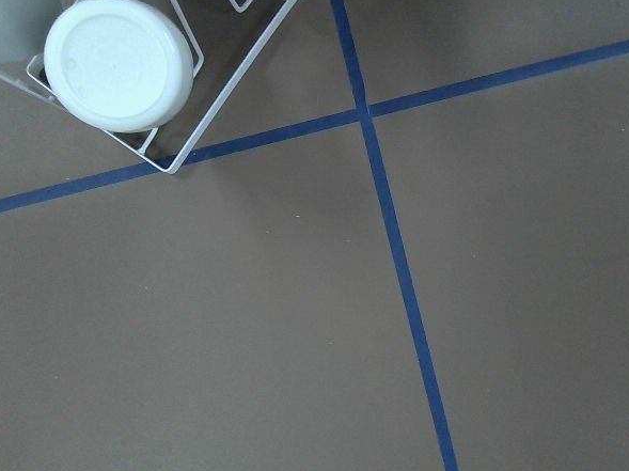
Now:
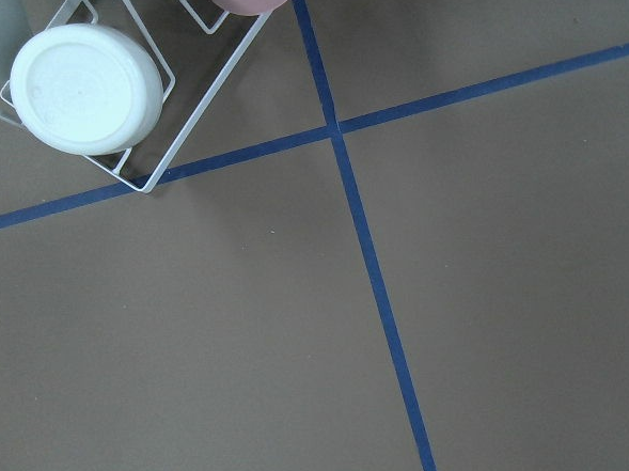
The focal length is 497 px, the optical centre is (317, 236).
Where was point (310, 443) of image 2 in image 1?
[330, 430]
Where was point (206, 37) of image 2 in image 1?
[236, 16]
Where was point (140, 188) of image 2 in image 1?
[165, 169]
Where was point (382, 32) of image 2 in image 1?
[417, 13]
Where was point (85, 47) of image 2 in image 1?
[121, 19]
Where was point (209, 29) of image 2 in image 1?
[240, 6]
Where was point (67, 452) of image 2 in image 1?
[88, 431]
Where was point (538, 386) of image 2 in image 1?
[565, 380]
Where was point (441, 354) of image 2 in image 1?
[466, 345]
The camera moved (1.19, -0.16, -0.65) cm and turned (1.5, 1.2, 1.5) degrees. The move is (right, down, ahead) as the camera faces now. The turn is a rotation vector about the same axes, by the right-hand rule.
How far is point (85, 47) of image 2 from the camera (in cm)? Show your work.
In image 1: (121, 19)
Lens distortion: small
Without the rotation = (121, 19) rotated by (-1.5, -1.2, -1.5) degrees = (106, 38)
Disparity in x = 106 - 85 = 21 px
Pixels from centre = 106 - 317 = -211 px
Depth = (focal length · move right - pixels from centre · move ahead) / disparity = (497 · 1.19 - (-211) · (-0.65)) / 21 = (591.43 - 137.15) / 21 = 454.28 / 21 = 21.6 cm
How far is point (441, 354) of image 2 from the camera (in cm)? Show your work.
In image 1: (466, 345)
Lens distortion: small
Without the rotation = (466, 345) rotated by (-1.5, -1.2, -1.5) degrees = (459, 354)
Disparity in x = 459 - 441 = 18 px
Pixels from centre = 459 - 317 = 142 px
Depth = (focal length · move right - pixels from centre · move ahead) / disparity = (497 · 1.19 - 142 · (-0.65)) / 18 = (591.43 - (-92.3)) / 18 = 683.73 / 18 = 38.0 cm
